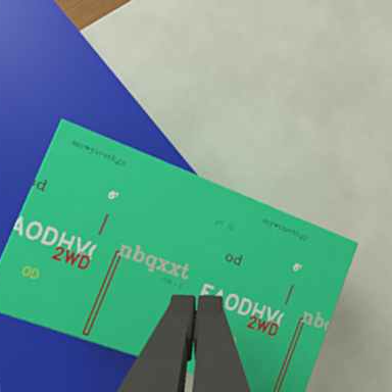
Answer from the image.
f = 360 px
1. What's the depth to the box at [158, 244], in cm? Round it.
About 16 centimeters.
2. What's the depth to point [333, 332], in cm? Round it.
About 26 centimeters.
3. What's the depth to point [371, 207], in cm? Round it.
About 27 centimeters.
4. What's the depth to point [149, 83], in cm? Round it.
About 25 centimeters.
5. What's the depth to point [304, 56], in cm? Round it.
About 26 centimeters.
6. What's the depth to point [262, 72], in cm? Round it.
About 26 centimeters.
